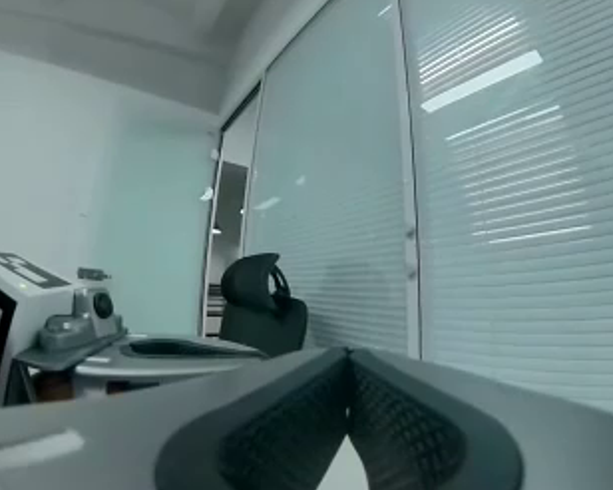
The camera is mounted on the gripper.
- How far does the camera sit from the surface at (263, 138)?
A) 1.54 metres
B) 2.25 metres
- A
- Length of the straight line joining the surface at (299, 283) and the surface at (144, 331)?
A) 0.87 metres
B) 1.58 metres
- B
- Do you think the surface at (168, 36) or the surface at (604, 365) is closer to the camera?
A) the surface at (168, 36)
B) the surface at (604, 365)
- B
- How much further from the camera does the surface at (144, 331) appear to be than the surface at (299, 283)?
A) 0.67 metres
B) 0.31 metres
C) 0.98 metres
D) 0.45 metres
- C
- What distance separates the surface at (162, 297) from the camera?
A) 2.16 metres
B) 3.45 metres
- A
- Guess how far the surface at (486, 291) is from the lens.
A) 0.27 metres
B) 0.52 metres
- B
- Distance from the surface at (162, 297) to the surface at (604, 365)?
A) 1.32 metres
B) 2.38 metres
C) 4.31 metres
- B
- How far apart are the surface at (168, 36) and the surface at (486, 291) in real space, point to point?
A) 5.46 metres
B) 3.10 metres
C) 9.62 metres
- B
